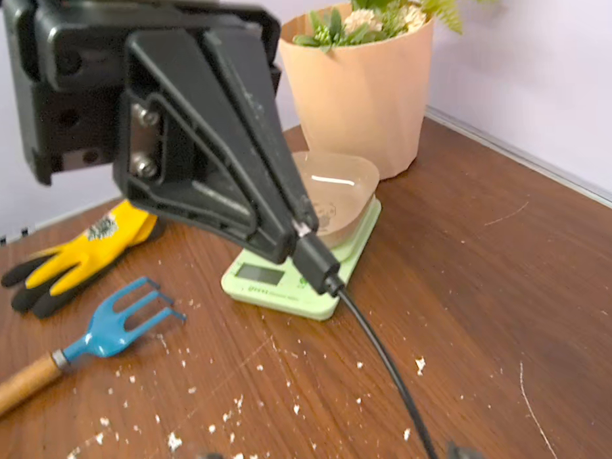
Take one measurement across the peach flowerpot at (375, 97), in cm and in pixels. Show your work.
Real span ≈ 17.0 cm
Edges: (293, 94), (426, 100)
Span in pixels = √((426 - 293)² + (100 - 94)²) = 133 px
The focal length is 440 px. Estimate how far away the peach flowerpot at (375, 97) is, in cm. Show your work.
Depth = focal length × real span / span in pixels = 440 × 17.0 / 133 = 56.2 cm
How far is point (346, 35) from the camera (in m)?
0.513
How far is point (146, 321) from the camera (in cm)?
44.5
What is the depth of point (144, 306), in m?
0.483
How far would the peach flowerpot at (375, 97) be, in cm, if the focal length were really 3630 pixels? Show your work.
Depth = focal length × real span / span in pixels = 3630 × 17.0 / 133 = 464.0 cm
